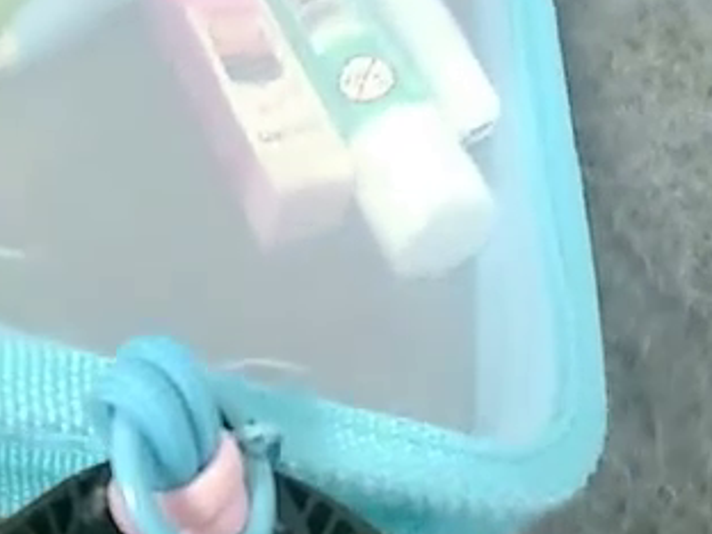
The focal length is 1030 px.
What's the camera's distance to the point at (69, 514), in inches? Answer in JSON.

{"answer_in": 4}

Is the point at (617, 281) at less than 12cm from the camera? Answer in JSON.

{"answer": false}

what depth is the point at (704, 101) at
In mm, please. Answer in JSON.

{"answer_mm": 270}

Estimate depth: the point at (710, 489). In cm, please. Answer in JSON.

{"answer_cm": 26}

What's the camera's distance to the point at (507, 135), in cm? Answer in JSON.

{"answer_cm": 25}

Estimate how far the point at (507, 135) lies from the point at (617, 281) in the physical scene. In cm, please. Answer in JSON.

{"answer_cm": 5}

